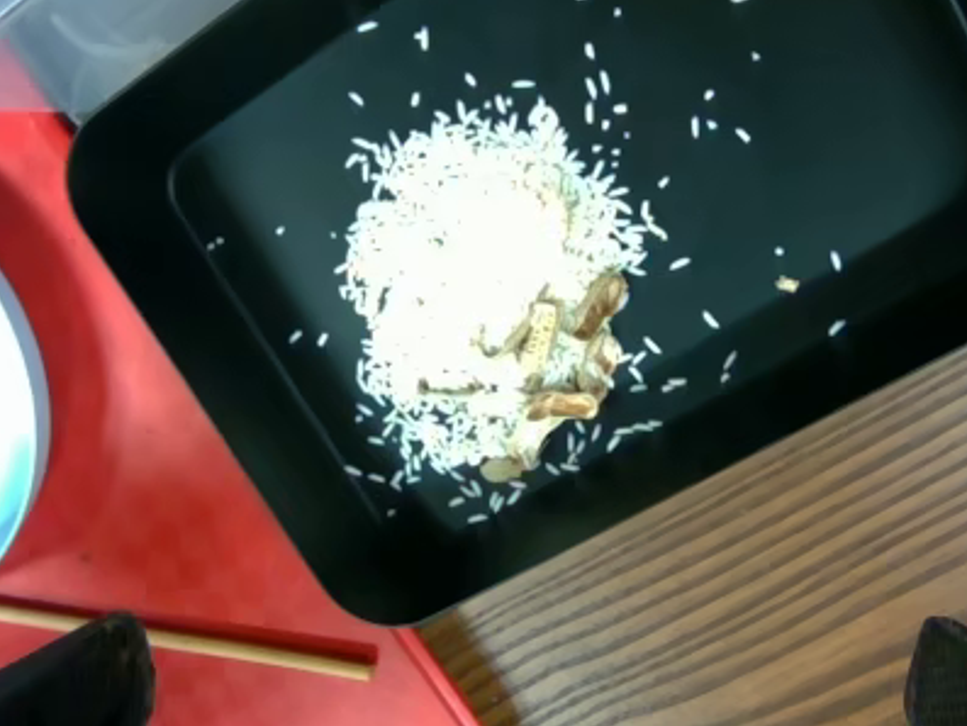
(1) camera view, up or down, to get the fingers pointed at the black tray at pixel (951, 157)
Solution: up
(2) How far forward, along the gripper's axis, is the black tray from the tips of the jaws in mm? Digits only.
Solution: 177
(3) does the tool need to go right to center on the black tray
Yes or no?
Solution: yes
